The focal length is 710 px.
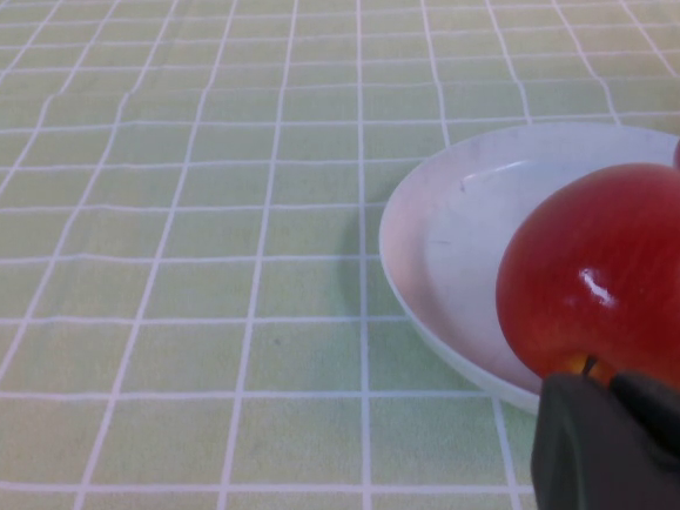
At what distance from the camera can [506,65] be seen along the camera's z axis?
0.47m

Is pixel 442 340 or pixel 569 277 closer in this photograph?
pixel 569 277

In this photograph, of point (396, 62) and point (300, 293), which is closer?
point (300, 293)

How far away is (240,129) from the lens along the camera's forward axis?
16.68 inches

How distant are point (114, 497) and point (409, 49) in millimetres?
360

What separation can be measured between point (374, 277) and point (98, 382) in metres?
0.12

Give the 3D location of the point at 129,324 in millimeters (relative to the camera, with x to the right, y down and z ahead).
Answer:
(-90, 30, 304)

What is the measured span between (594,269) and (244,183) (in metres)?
0.21

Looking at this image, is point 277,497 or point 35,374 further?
point 35,374

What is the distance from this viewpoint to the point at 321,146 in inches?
15.97

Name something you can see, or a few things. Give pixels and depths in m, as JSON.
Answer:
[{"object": "white plate", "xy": [457, 230], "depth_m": 0.339}, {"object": "apple", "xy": [610, 279], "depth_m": 0.216}]

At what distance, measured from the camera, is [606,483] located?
0.08 metres

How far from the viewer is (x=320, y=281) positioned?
32.1 cm

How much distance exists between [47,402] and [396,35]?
13.98 inches

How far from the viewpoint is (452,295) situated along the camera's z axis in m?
0.31

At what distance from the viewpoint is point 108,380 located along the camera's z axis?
281mm

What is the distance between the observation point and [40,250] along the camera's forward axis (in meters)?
0.34

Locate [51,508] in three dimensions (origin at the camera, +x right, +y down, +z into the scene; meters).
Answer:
(-0.098, 0.086, 0.239)
